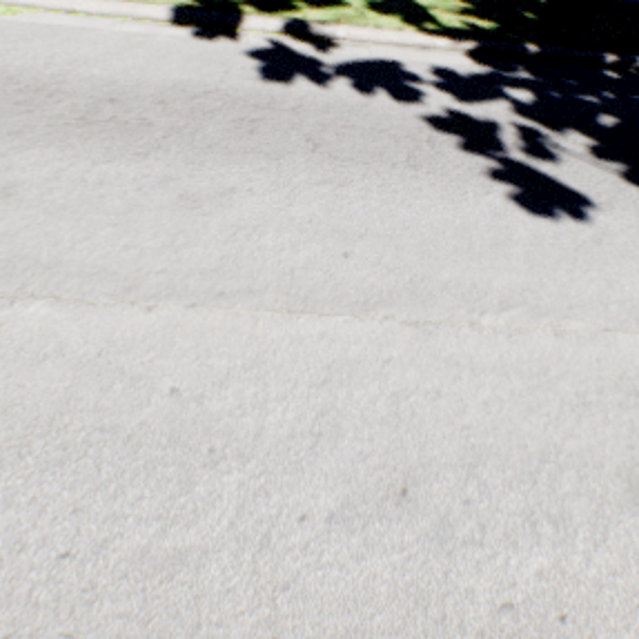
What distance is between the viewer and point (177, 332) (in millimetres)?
4343

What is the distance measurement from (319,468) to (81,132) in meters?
3.58

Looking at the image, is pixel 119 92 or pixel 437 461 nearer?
pixel 437 461

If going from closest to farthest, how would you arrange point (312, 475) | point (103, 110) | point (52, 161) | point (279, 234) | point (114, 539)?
point (114, 539) < point (312, 475) < point (279, 234) < point (52, 161) < point (103, 110)

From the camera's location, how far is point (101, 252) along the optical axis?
477 cm

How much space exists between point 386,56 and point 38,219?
4.23m

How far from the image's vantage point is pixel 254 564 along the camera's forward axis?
11.3 ft

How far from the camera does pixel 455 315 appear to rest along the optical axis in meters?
4.65

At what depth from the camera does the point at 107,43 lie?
6.99 metres

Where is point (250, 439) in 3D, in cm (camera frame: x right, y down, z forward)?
(-34, 58, 388)

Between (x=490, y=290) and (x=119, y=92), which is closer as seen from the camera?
(x=490, y=290)

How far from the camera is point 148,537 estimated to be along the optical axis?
11.4 ft

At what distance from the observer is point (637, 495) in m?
3.84

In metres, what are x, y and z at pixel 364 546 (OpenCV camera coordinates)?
(0.22, 1.01, 3.53)

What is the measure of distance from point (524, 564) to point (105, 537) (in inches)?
75.5

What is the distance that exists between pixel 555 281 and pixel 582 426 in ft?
4.05

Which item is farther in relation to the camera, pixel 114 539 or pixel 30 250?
pixel 30 250

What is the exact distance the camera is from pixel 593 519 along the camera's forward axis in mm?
3719

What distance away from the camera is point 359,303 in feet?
15.2

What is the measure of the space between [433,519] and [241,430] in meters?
1.07

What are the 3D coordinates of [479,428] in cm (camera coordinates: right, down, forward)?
(89, 57, 404)

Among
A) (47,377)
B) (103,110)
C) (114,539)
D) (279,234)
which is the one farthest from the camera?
(103,110)

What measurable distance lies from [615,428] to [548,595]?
1119mm
